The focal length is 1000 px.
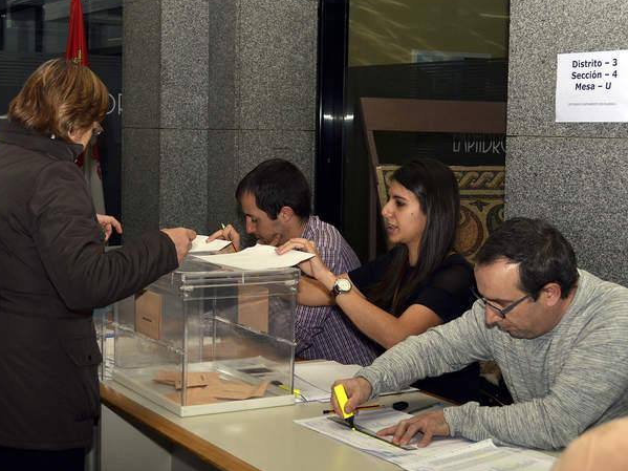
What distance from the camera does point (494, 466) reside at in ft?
6.79

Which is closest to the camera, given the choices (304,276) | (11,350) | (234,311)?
(11,350)

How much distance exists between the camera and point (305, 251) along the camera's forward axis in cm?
281

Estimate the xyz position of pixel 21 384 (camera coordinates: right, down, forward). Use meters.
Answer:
(-0.65, 0.33, 2.19)

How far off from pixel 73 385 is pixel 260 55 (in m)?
2.76

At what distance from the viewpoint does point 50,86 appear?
2.26 meters

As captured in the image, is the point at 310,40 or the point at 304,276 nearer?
the point at 304,276

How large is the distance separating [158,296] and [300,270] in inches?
20.0

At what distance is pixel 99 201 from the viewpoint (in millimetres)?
5088

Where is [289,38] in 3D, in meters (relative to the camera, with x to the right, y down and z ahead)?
(-0.12, -0.95, 4.77)

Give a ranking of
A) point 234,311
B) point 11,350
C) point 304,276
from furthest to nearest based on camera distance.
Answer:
point 304,276, point 234,311, point 11,350

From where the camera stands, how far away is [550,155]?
119 inches

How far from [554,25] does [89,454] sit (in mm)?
1847

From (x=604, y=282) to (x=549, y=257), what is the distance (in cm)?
16

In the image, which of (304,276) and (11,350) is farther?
(304,276)

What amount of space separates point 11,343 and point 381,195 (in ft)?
7.91

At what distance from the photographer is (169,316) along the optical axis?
2569 millimetres

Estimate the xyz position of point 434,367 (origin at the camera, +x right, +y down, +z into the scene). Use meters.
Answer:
(0.31, 0.34, 2.57)

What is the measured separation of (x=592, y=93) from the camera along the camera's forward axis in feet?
9.38

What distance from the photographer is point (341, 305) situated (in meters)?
2.94

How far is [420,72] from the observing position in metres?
4.64

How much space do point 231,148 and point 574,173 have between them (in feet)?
6.86

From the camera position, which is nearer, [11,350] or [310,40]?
[11,350]
